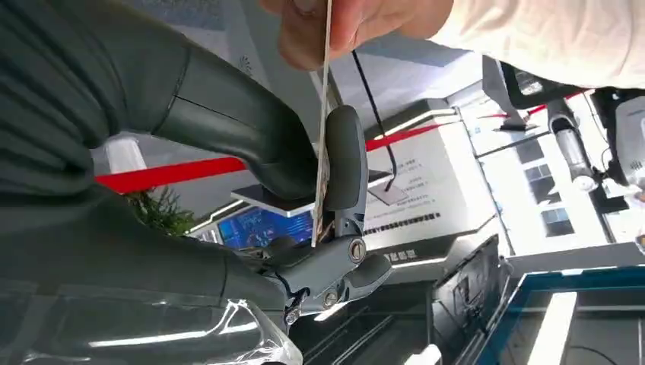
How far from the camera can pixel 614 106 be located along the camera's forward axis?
1.346 meters

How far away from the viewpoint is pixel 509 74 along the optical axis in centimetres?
76.7

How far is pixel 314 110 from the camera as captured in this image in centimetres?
112.8

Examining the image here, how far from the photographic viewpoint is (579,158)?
1493mm

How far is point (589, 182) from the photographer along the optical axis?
4.905ft

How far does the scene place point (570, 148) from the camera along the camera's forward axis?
1498 millimetres

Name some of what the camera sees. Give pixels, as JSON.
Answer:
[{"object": "card", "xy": [322, 137]}]
